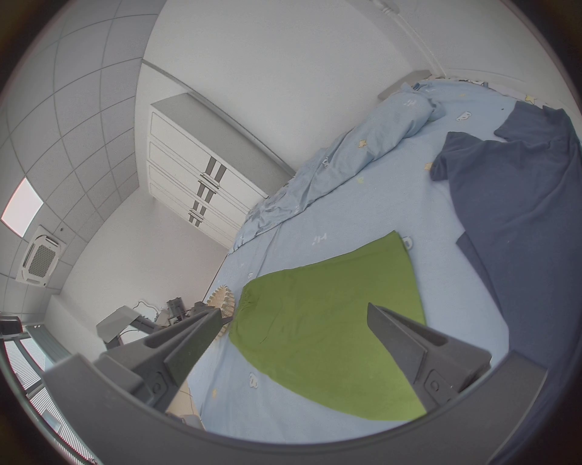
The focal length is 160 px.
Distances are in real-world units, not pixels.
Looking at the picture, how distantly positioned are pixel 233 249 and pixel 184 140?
44.32 inches

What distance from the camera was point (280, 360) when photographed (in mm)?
242

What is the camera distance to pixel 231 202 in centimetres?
166.4

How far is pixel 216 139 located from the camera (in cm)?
126.9

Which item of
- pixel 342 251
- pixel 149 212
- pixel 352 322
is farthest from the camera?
pixel 149 212

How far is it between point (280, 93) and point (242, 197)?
107.6 cm

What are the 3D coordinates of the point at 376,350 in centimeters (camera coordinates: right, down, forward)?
(11.4, 15.7, 16.4)

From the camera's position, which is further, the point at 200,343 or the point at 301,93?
the point at 301,93

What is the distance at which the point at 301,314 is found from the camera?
0.296m

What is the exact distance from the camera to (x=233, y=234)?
2183 mm

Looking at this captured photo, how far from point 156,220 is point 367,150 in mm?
3869

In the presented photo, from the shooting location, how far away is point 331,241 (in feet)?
1.309

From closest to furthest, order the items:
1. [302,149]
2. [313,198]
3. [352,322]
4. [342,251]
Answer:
[352,322] < [342,251] < [313,198] < [302,149]

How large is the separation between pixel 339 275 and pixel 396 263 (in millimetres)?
112

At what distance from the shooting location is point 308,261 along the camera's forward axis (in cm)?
42.5

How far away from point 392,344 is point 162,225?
3.920m

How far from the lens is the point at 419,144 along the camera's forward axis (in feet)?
1.028

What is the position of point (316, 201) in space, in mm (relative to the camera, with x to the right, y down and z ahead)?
(103, -129, 626)

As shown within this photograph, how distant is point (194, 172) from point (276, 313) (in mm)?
1692

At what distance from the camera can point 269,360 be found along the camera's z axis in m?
0.255

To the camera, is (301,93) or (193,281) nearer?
(301,93)

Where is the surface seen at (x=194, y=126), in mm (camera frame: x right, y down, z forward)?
(-895, -993, 1146)

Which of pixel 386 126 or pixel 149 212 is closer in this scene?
pixel 386 126
